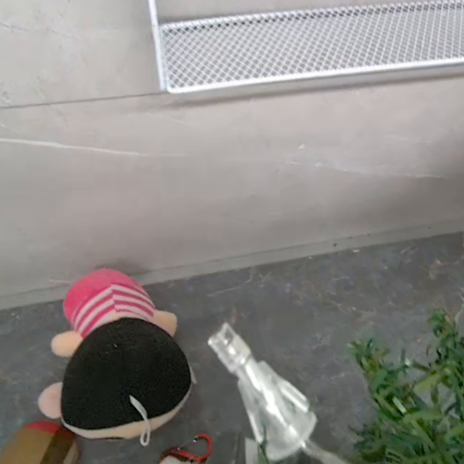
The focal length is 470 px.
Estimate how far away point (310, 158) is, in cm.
58.2
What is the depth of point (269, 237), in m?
0.643
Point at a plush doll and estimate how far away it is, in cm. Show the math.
Pixel: (121, 392)
Edges: (99, 438), (144, 291)
Size in pixels = √((144 − 99)² + (438 − 291)²) = 154 px
True size ≈ 14.2 cm
Distance from the camera = focal length × true size / size in pixels = 470 × 14.2 / 154 = 43.3 cm
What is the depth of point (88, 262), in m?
0.599
